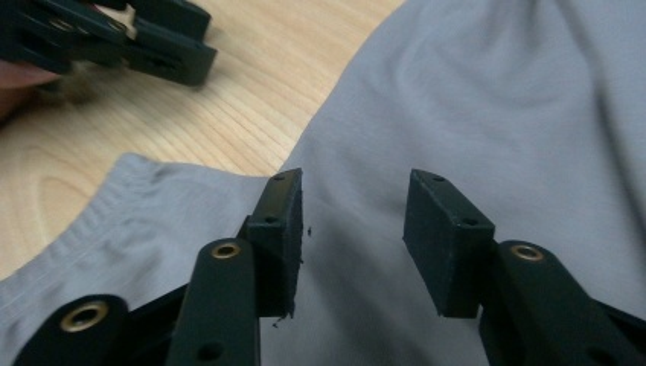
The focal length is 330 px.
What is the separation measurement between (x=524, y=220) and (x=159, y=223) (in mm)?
156

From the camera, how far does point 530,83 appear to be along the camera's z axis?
171 mm

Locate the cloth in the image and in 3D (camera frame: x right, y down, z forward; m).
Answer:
[494,99], at (0.087, -0.042, 0.167)

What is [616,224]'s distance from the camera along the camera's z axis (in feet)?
0.43

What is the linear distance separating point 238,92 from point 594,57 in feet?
0.64

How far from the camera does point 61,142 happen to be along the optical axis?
178mm

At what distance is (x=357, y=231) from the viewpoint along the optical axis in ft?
0.44

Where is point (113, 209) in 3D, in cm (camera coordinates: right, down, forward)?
(-9.8, 1.3, 15.4)

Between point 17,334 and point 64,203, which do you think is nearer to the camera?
point 17,334

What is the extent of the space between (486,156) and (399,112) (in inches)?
1.82

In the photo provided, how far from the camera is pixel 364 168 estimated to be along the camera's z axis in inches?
6.03

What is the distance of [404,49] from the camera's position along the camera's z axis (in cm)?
19.3

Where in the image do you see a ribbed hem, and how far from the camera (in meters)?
[115, 206], 0.155 meters

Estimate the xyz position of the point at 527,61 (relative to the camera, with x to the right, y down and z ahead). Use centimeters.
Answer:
(11.2, -6.6, 17.9)

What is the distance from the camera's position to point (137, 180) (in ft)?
0.53

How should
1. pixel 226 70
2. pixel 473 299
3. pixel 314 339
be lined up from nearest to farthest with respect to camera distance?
pixel 473 299, pixel 314 339, pixel 226 70

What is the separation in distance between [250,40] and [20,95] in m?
0.13

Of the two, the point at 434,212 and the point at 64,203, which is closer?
the point at 434,212

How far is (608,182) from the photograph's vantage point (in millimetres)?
140
